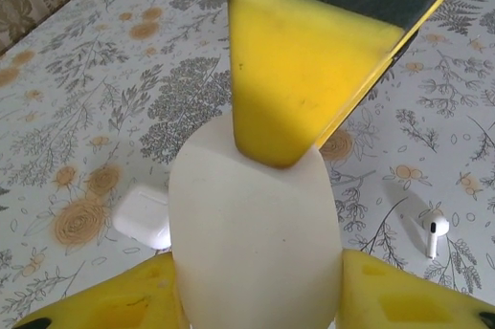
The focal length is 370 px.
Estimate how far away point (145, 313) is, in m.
0.068
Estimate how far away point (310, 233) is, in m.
0.084
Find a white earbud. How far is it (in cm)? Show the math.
Position in the image: (436, 224)
Edge pixels: (436, 213), (436, 255)
Span in pixels = 255 - 213 = 42 px
Actual span ≈ 2.9 cm
Depth = focal length * actual span / span in pixels = 370 * 2.9 / 42 = 25.5 cm
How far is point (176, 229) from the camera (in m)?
0.085
